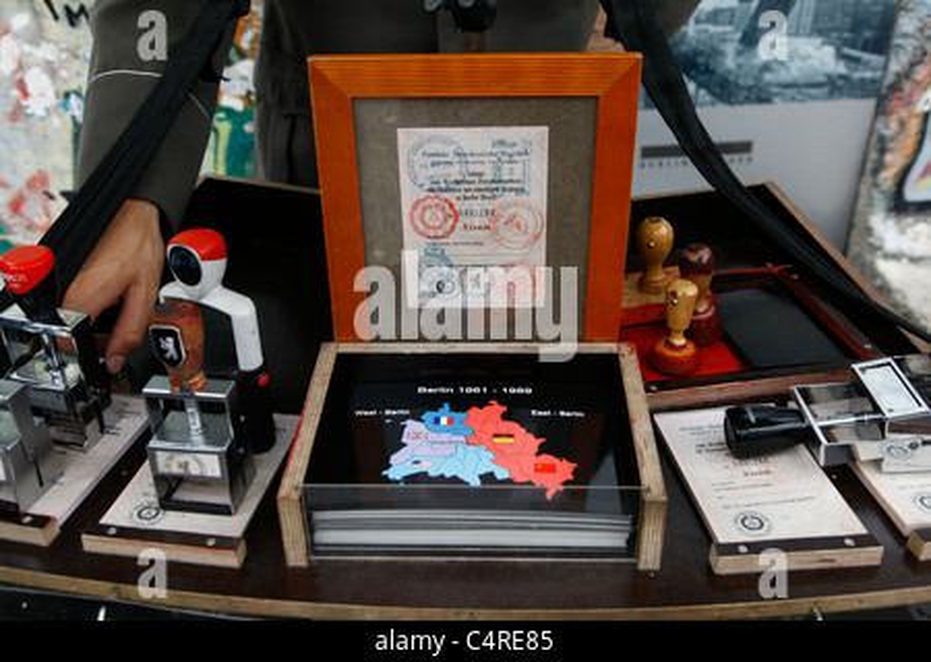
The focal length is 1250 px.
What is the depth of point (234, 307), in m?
0.68
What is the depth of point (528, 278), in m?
0.73
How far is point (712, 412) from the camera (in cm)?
73.6
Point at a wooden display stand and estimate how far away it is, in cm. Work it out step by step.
Location: (559, 238)
Endpoints: (303, 565), (481, 56)
Size in the image = sqrt((481 - 303)^2 + (565 - 56)^2) = 539 px
Physical size: about 30.4 cm
Distance = focal length * physical size / size in the image = 1250 * 30.4 / 539 = 70.5 cm
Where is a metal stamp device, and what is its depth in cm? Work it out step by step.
Location: (193, 420)
Endpoints: (170, 301), (214, 514)
Size in the image = sqrt((214 - 170)^2 + (514 - 301)^2) = 217 px
Physical size: about 11.4 cm
Distance = focal length * physical size / size in the image = 1250 * 11.4 / 217 = 65.7 cm
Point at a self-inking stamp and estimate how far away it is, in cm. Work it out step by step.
Location: (222, 325)
Endpoints: (187, 230), (272, 445)
Size in the image = sqrt((272 - 187)^2 + (445 - 230)^2) = 231 px
Physical size: about 12.6 cm
Distance = focal length * physical size / size in the image = 1250 * 12.6 / 231 = 68.2 cm
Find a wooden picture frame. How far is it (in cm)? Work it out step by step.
Location: (474, 92)
Endpoints: (317, 145), (632, 162)
Size in the image = sqrt((632 - 317)^2 + (162 - 145)^2) = 315 px
Physical size: about 17.6 cm
Distance = focal length * physical size / size in the image = 1250 * 17.6 / 315 = 69.8 cm
